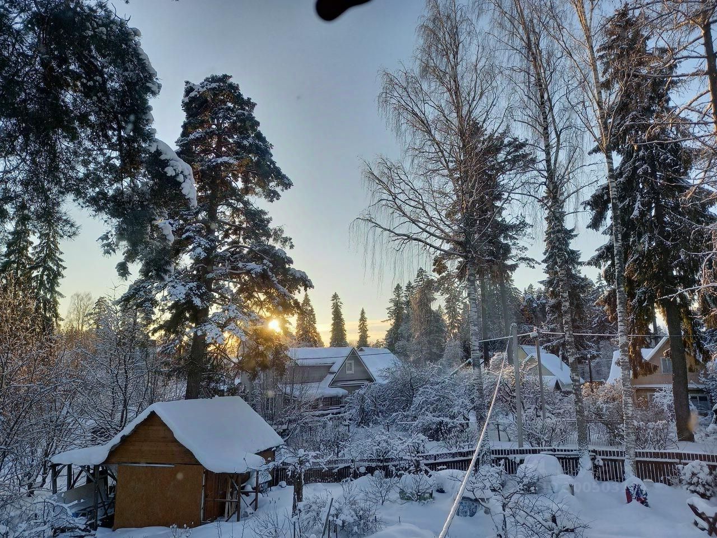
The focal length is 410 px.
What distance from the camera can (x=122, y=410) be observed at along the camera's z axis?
48.4ft

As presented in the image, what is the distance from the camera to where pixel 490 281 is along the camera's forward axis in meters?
23.7

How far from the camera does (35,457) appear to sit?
1282 centimetres

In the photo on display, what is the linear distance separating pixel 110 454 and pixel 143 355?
4915mm

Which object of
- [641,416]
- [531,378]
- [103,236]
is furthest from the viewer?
[531,378]

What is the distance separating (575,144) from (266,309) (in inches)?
445

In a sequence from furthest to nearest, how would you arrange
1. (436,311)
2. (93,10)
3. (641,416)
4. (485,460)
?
(436,311) → (641,416) → (485,460) → (93,10)

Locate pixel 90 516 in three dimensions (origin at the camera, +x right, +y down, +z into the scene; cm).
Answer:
(-764, 705, 1170)

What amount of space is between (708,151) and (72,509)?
17.1 m

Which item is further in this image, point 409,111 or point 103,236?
point 409,111

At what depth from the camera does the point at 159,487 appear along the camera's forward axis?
1100 cm

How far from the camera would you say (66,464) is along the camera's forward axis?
11.7 m

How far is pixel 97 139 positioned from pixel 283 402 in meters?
19.3

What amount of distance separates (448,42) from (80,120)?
1134cm

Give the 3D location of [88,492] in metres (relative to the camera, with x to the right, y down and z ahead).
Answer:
(-8.40, 6.95, 12.79)

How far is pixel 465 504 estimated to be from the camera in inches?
384

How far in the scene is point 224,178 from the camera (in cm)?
1398

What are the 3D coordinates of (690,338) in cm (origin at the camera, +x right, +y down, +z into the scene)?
(1258, 262, 1556)

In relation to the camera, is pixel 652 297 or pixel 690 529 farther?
pixel 652 297

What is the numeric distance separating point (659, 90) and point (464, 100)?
5.61 metres

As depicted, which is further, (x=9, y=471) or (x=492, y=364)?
(x=492, y=364)

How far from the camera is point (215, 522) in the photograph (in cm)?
1106

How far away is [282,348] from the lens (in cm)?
1465
